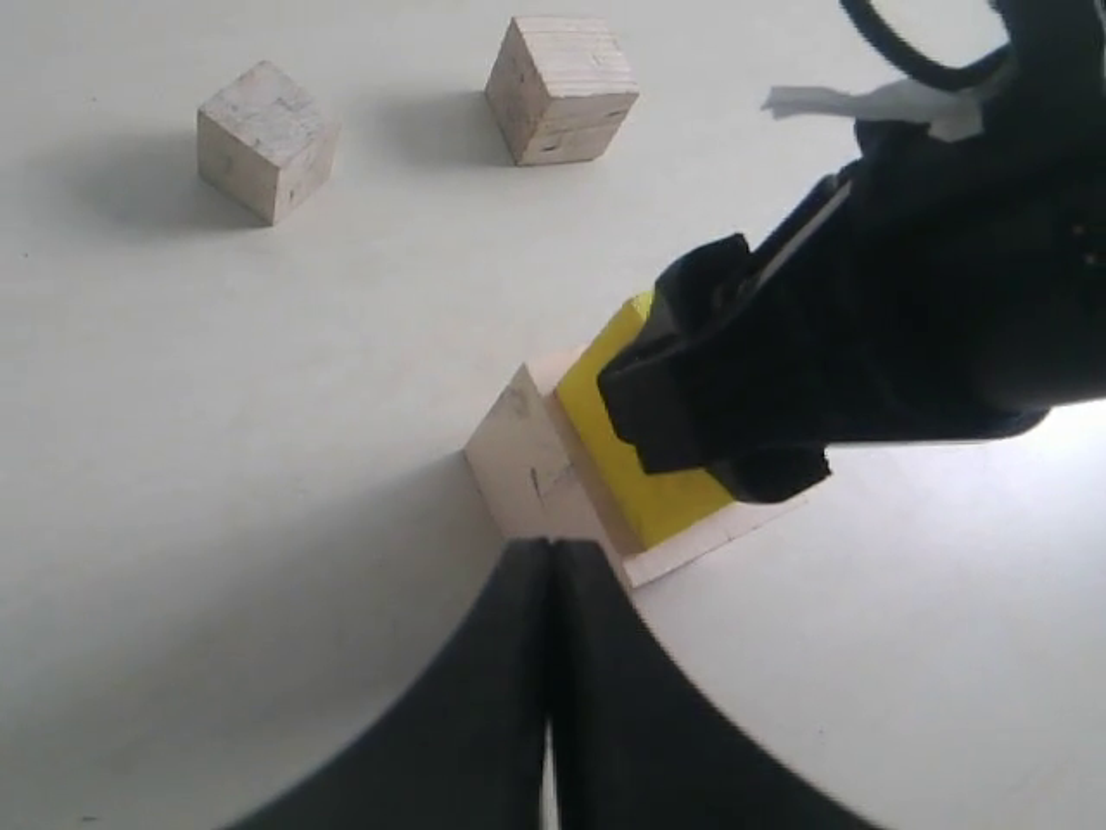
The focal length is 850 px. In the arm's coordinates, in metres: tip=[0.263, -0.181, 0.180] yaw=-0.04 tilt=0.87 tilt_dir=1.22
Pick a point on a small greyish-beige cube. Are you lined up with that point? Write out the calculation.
Small greyish-beige cube: at (266, 142)
Going straight down, the gripper lands at: (349, 715)
Offset right in the picture ≈ -0.058 m
Offset up in the picture ≈ 0.202 m
Picture right, in the arm's axes = (cos(yaw), sin(yaw)) = (cos(-0.04), sin(-0.04)) = (0.999, -0.040)
Picture up, in the arm's axes = (-sin(yaw), cos(yaw)) = (0.040, 0.999)
Move = offset right × picture right + offset up × picture up = -0.058 × (0.999, -0.040) + 0.202 × (0.040, 0.999) = (-0.050, 0.204) m
Goal = tip + move = (0.263, -0.181) + (-0.050, 0.204) = (0.213, 0.023) m
Distance to move = √((-0.050)² + 0.204²) = 0.210 m
Lined up (within 0.02 m)? 0.210 ≥ 0.02, so no
